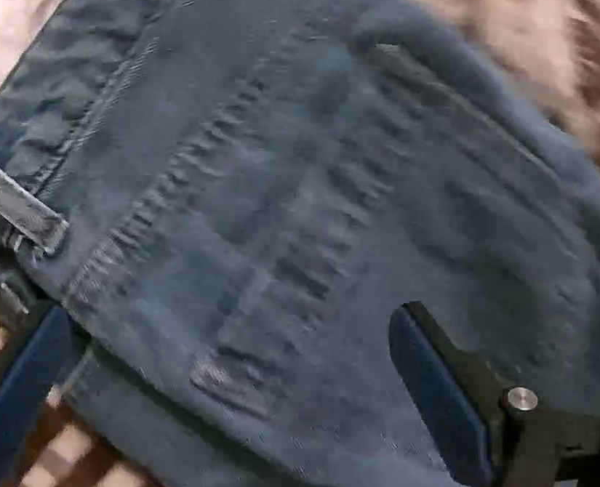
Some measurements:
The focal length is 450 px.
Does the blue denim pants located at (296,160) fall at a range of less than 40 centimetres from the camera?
Yes
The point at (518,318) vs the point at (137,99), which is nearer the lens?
The point at (137,99)
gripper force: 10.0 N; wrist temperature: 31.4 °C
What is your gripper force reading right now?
My gripper force reads 10.0 N.
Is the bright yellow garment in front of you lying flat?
It's dark blue-grey, not yellow.
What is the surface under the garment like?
It looks like a pinkish-brown, patterned soft surface, perhaps a blanket or bedspread.
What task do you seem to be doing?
Handling or folding a garment.
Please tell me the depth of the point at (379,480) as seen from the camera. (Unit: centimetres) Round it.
~17 centimetres
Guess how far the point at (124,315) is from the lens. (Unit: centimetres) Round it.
~15 centimetres
